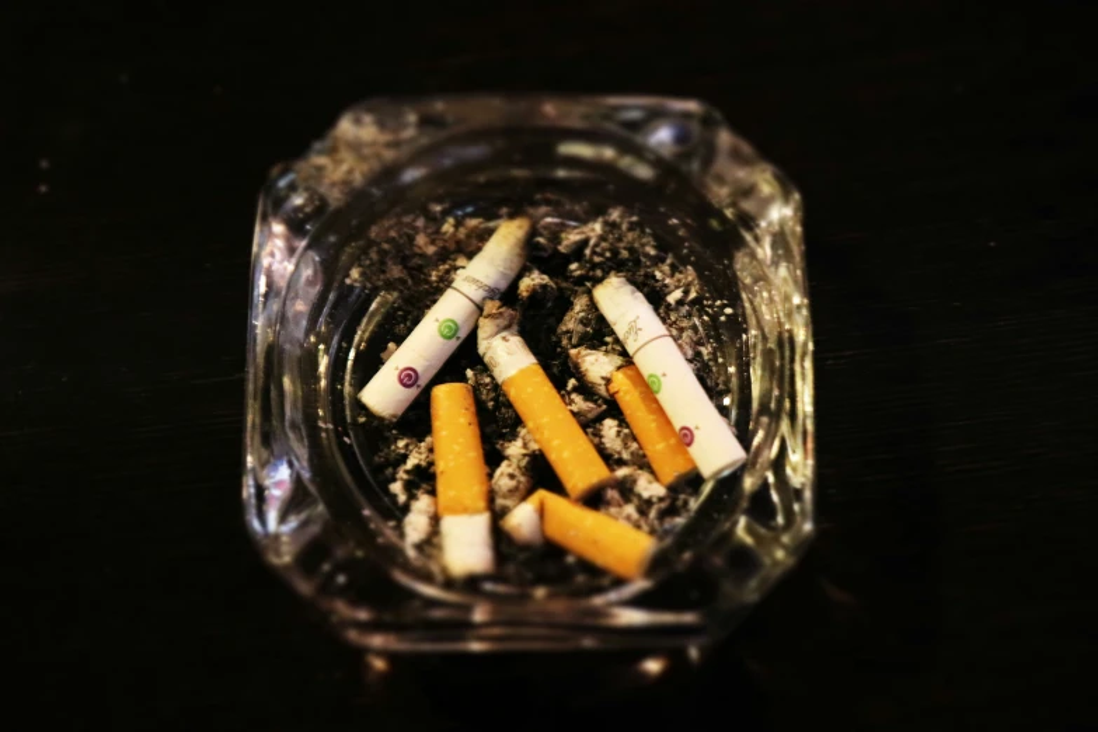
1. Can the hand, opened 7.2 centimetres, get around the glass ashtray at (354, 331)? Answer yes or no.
no
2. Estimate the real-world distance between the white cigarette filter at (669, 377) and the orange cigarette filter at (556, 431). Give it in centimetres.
About 2.2 centimetres.
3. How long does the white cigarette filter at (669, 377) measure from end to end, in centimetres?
I make the white cigarette filter at (669, 377) about 3.9 centimetres.
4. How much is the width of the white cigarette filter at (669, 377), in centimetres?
Just about 0.8 centimetres.
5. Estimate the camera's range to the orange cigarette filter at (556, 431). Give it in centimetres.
20.0 centimetres, roughly.
